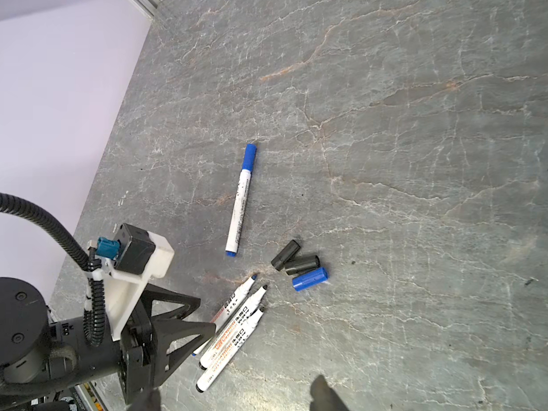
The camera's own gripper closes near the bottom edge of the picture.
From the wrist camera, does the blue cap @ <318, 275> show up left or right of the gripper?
right
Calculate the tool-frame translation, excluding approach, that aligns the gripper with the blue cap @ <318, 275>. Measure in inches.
right 3.3, then down 3.1
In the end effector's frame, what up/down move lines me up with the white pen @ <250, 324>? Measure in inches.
down 5.6
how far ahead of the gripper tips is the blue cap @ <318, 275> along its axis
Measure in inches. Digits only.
7.1
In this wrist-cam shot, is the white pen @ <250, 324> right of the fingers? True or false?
True
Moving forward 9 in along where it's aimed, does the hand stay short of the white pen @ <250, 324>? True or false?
False
